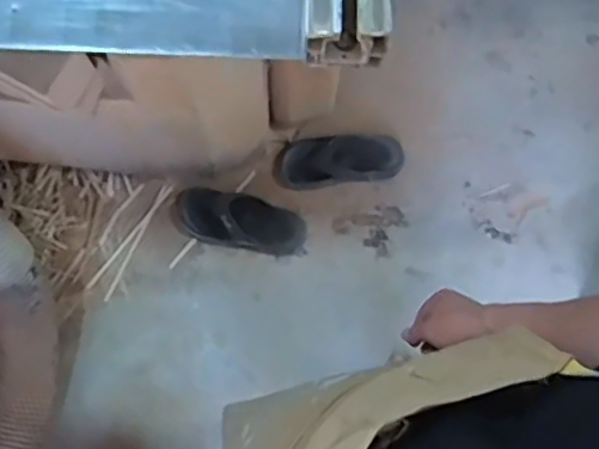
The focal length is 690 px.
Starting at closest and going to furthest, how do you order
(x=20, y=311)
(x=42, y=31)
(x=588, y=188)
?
1. (x=42, y=31)
2. (x=20, y=311)
3. (x=588, y=188)

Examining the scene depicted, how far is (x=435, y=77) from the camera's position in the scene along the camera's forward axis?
168.8cm

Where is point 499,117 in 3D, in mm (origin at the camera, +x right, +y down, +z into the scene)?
(487, -261, 1693)

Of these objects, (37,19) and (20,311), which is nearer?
(37,19)

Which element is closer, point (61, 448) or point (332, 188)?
point (61, 448)

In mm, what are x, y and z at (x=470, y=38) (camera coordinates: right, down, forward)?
(428, -466, 1740)

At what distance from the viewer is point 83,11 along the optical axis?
702mm

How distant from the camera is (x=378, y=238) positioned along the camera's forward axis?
1.566m

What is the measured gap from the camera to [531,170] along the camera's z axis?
1.671 m

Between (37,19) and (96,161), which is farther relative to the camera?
(96,161)

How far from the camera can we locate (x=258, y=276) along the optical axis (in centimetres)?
153.0

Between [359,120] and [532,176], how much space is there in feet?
1.443

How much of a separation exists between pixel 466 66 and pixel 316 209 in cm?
53.4

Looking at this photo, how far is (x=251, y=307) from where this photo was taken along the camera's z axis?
151.5 centimetres

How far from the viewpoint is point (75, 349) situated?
1.487m

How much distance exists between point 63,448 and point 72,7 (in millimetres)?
1023

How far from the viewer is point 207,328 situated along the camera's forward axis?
58.95 inches

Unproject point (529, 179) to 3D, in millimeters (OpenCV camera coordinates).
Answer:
(550, -107, 1664)

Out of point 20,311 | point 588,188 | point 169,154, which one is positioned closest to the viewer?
point 20,311

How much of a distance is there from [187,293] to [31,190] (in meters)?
0.404

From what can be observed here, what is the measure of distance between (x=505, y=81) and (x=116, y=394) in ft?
3.834

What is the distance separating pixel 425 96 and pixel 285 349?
689mm

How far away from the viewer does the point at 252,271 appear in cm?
153.2
